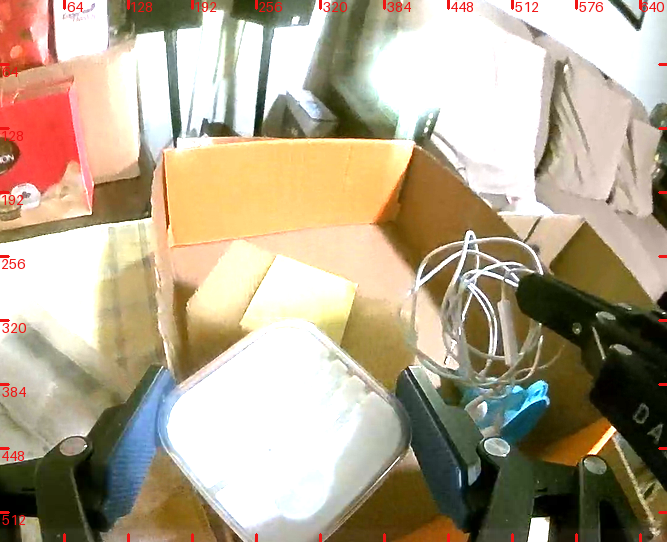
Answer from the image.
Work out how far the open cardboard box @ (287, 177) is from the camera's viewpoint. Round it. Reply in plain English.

From the lens, the open cardboard box @ (287, 177) is about 31 cm away.

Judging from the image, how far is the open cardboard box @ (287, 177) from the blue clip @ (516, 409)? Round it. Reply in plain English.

Measured in 3D, the distance from the open cardboard box @ (287, 177) to the blue clip @ (516, 409) is 25 cm.

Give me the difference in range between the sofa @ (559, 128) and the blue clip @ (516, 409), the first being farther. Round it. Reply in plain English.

How much farther the sofa @ (559, 128) is than the blue clip @ (516, 409) from the camera: 87 cm.

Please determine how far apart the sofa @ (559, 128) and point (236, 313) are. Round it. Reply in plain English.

The direct distance between the sofa @ (559, 128) and point (236, 313) works out to 134 cm.

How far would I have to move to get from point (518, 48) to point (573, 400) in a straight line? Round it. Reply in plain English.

As the crow flies, point (518, 48) to point (573, 400) is 106 cm.

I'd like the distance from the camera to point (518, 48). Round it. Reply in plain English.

The camera is separated from point (518, 48) by 87 cm.

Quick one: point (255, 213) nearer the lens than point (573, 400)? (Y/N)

N

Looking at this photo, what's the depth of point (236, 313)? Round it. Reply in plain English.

Looking through the camera, point (236, 313) is about 18 cm away.

